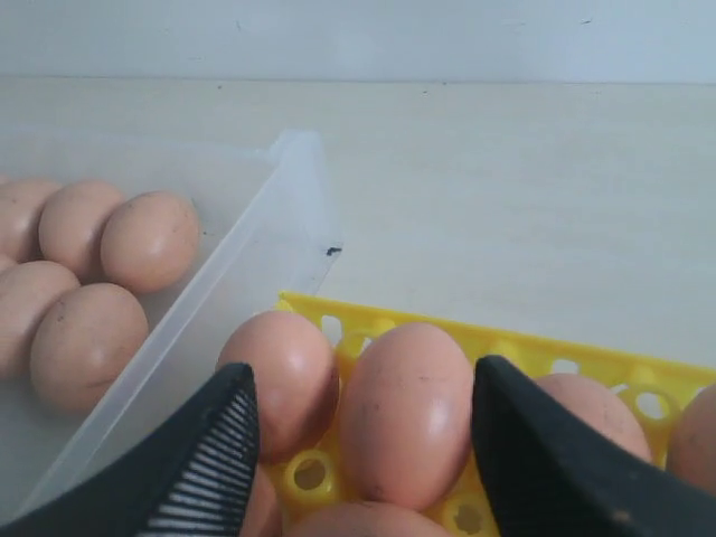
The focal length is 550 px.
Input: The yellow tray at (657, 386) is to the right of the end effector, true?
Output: yes
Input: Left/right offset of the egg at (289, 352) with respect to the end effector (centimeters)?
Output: 2.2 left
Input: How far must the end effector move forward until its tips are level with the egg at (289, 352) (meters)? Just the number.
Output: 0.048
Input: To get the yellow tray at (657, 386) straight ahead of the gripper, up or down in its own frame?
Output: down
